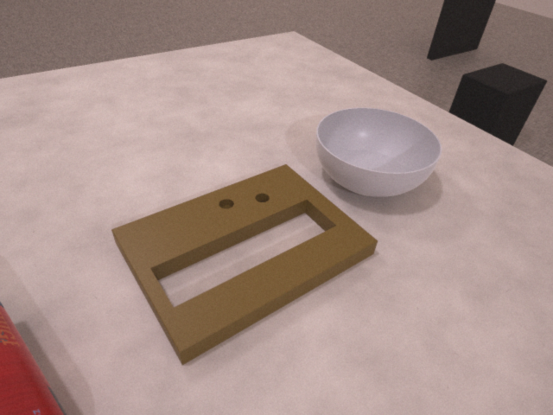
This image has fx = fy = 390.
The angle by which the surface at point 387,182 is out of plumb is 7 degrees.
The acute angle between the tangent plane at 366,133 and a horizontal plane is 59 degrees.
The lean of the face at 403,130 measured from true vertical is 11 degrees.
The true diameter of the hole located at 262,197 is 1.3 centimeters.
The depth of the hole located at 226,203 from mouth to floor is 0.7 centimeters.
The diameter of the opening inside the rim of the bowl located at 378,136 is 11.5 centimeters.
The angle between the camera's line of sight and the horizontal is 41 degrees.
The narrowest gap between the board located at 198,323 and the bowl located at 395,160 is 2.0 centimeters.
